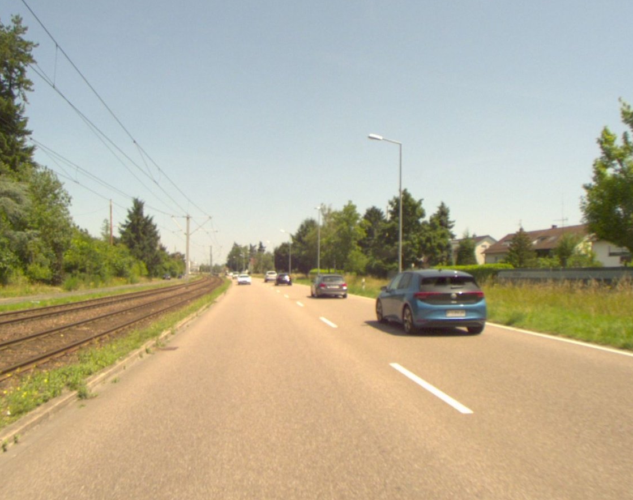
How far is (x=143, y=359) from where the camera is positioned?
9.56 metres

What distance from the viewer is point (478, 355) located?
10.1 meters

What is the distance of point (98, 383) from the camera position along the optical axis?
7.16 meters

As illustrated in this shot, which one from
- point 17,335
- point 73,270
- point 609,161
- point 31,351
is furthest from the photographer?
point 73,270

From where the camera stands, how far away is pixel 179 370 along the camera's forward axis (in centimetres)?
883

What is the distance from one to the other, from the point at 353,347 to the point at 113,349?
17.0ft

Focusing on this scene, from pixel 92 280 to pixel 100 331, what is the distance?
38620 millimetres

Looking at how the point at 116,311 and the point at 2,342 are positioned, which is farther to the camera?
the point at 116,311

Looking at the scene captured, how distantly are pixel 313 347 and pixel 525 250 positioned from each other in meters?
41.9

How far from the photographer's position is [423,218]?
2161 inches

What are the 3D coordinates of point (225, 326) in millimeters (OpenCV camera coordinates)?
(-3015, 2444, 15931)

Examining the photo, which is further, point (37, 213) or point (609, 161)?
point (37, 213)

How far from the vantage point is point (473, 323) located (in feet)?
34.8

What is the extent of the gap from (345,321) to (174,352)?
703 centimetres

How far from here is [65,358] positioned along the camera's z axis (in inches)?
373

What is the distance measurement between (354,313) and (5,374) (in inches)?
513

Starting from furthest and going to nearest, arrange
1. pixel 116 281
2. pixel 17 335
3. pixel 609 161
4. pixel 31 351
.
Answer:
1. pixel 116 281
2. pixel 609 161
3. pixel 17 335
4. pixel 31 351

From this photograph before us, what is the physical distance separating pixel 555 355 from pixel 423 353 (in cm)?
237

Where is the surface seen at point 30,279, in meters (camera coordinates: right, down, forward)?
(-21.48, 2.22, 35.91)

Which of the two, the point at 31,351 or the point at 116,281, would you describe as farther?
the point at 116,281

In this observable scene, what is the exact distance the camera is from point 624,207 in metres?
26.7

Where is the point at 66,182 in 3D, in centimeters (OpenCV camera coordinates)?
(-2311, -613, 4494)

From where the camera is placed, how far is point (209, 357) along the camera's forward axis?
10074mm
